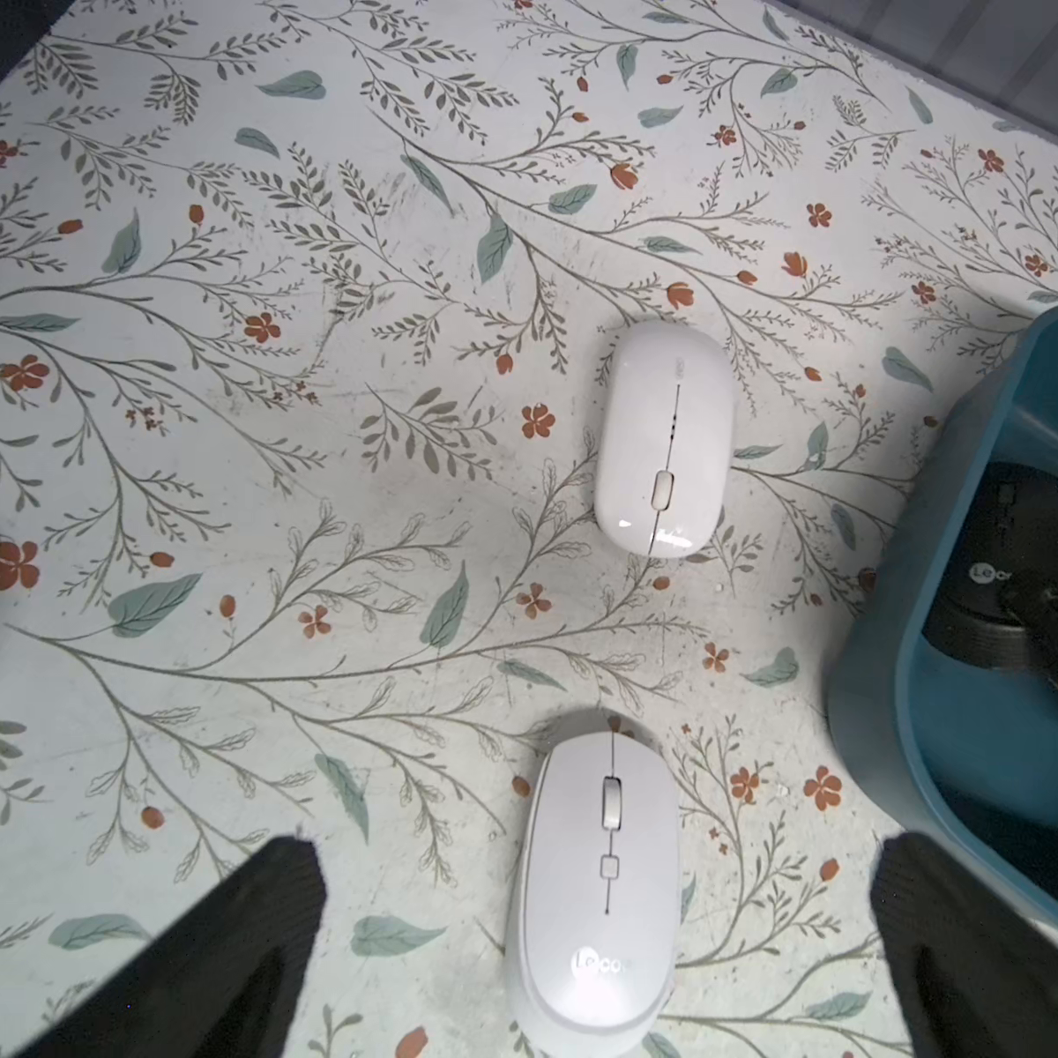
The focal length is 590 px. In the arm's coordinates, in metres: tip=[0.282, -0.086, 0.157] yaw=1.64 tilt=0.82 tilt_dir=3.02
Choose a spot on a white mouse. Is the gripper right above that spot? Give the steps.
White mouse: at (593, 909)
Where the gripper would land: (517, 795)
Offset right in the picture: about 0.026 m
Offset up in the picture: about -0.034 m
Picture right, in the arm's axes = (cos(yaw), sin(yaw)) = (cos(1.64), sin(1.64)) = (-0.069, 0.998)
Picture up, in the arm's axes = (-sin(yaw), cos(yaw)) = (-0.998, -0.069)
Move = offset right * picture right + offset up * picture up = 0.026 * (-0.069, 0.998) + (-0.034) * (-0.998, -0.069) = (0.032, 0.028) m
Goal = tip + move = (0.282, -0.086) + (0.032, 0.028) = (0.314, -0.058) m
Length of the move = sqrt(0.032^2 + 0.028^2) = 0.043 m
Lined up (within 0.02 m)? 0.043 >= 0.02, so no
